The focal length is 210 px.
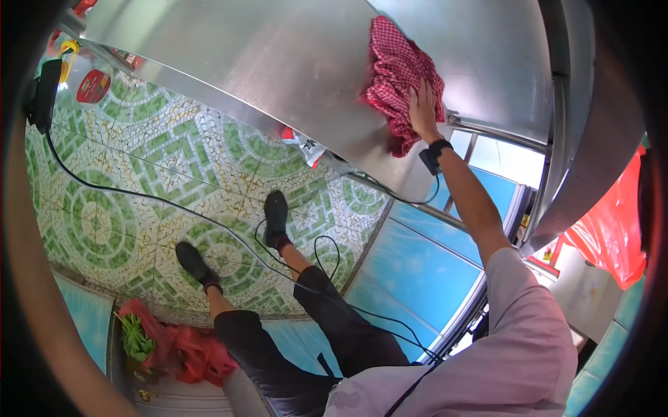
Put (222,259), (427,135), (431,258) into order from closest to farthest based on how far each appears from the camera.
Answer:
(427,135) → (222,259) → (431,258)

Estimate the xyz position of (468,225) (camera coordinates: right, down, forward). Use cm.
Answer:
(25.7, 4.1, 33.4)

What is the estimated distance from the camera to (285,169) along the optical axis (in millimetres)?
844

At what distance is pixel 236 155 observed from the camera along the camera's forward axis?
0.713 metres

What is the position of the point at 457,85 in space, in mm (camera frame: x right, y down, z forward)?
(373, -343, 467)

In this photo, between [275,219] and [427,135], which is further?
[275,219]

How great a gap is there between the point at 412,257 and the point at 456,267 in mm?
244

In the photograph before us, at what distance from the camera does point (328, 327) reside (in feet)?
1.679

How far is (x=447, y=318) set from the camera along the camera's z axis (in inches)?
31.70

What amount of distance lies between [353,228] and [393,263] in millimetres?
304

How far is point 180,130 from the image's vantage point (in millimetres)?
559

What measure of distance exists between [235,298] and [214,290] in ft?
1.053

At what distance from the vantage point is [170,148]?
1.833 feet

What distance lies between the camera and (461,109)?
0.562m

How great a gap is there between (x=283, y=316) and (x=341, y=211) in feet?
2.382

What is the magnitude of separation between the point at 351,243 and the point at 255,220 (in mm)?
613

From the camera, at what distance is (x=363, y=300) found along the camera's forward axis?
1.132 metres

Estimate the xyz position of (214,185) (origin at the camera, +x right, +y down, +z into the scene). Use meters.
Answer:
(-0.423, -0.068, 0.700)

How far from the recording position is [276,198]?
2.753 ft

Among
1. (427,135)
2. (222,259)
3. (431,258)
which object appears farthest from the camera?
(431,258)

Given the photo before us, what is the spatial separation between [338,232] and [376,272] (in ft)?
1.033

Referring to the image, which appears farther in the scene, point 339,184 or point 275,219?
point 339,184
